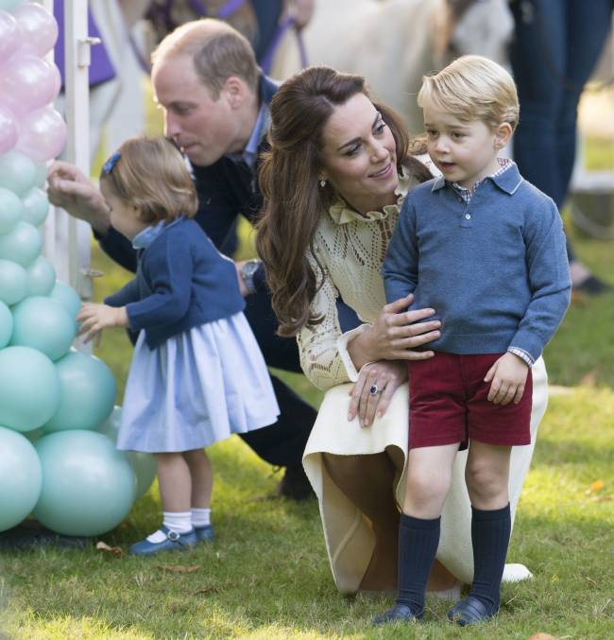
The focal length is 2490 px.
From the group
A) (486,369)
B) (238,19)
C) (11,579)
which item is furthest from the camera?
(238,19)

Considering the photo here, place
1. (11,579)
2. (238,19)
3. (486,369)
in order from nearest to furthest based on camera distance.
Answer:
(486,369)
(11,579)
(238,19)

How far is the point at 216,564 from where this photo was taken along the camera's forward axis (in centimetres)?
651

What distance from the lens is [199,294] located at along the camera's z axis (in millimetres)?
6754

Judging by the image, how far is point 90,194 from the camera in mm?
7066

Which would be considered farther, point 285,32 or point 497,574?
point 285,32

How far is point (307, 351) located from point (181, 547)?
104cm

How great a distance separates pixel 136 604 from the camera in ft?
19.1

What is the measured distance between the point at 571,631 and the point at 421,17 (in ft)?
25.4

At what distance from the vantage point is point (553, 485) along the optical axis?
25.5 feet

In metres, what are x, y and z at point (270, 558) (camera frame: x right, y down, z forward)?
(-0.10, 0.63, 6.60)

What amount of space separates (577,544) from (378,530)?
0.76 m

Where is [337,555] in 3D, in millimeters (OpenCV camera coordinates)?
(72, 555, 5887)

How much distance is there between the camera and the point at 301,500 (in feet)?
25.2

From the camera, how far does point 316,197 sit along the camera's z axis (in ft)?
18.8

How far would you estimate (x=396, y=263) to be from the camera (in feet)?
18.1

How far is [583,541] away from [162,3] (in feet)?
19.0

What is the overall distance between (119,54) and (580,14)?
107 inches

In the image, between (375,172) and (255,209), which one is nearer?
(375,172)

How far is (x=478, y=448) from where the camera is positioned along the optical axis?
534 centimetres

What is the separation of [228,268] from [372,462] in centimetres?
129

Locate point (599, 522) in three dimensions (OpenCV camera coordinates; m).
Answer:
(0.81, 0.56, 6.94)

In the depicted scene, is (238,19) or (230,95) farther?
(238,19)
